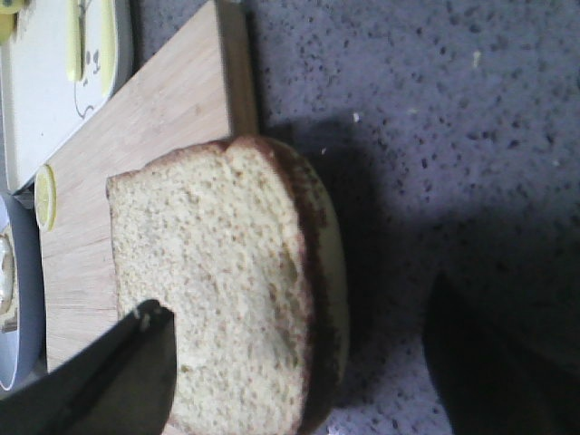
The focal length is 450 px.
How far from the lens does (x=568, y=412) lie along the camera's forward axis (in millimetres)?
64

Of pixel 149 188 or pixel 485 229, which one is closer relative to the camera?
pixel 485 229

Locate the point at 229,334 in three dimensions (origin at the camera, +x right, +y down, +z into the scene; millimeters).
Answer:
(-20, 44, 154)

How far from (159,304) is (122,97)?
0.19m

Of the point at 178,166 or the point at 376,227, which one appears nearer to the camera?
the point at 376,227

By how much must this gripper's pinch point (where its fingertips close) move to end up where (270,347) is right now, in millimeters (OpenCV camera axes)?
(-8, 12, 22)

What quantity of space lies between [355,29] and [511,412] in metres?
0.13

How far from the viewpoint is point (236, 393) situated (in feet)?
0.49

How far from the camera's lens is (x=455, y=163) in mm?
129

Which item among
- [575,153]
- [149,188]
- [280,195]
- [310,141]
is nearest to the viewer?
[575,153]

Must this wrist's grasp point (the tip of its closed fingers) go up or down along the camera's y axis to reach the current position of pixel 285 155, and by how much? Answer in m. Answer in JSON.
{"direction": "up", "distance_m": 0.048}

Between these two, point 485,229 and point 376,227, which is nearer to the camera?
point 485,229

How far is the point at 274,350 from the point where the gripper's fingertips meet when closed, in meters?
0.03

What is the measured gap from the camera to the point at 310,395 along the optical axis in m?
0.13

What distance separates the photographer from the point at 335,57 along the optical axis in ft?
0.54

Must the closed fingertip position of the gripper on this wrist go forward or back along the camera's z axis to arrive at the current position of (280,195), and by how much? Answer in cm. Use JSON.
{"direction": "forward", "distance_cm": 1.9}

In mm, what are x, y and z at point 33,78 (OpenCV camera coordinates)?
(-276, -140, 490)

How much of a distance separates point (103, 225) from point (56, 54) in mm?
221

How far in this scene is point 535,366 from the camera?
78mm

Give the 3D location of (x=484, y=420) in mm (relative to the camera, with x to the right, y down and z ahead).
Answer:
(37, 40, 85)

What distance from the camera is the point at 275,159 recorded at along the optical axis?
0.14m

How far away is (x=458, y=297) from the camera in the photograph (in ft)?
0.35

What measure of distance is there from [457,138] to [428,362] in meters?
0.06

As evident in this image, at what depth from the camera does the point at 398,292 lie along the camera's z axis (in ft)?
0.47

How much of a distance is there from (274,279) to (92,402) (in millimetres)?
70

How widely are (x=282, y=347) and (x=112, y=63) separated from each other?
9.41 inches

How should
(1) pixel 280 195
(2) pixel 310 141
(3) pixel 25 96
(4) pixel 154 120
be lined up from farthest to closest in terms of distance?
1. (3) pixel 25 96
2. (4) pixel 154 120
3. (2) pixel 310 141
4. (1) pixel 280 195
